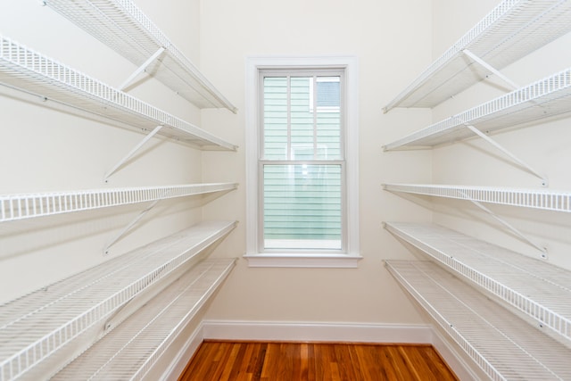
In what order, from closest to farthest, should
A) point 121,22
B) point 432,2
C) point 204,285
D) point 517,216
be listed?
point 121,22 < point 517,216 < point 204,285 < point 432,2

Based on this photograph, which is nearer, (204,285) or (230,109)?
(204,285)

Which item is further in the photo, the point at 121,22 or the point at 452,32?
the point at 452,32

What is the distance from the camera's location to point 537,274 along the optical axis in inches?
39.7

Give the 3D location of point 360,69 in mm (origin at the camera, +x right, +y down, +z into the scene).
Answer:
(580, -934, 2070)

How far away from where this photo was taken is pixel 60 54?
0.90 m

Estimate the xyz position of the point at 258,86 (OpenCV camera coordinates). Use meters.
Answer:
(-0.22, -0.84, 2.16)

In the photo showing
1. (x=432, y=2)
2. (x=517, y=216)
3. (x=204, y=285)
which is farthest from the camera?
(x=432, y=2)

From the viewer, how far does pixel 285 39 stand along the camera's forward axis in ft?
6.81

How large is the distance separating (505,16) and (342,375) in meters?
2.00

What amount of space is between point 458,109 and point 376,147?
1.91 feet

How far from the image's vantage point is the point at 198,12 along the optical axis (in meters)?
2.07

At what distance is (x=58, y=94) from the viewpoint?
2.66ft

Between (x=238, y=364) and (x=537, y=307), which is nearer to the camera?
(x=537, y=307)

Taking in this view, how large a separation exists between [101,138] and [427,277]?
1.99 metres

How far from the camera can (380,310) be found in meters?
2.10

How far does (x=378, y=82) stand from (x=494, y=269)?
1533 mm

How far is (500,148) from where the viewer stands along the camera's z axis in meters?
1.12

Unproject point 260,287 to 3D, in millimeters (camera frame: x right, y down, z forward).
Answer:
(-202, 773, 2139)

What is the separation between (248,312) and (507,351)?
1.63 metres

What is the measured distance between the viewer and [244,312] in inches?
84.1

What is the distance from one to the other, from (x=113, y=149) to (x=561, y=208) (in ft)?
4.83

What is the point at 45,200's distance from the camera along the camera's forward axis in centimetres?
55
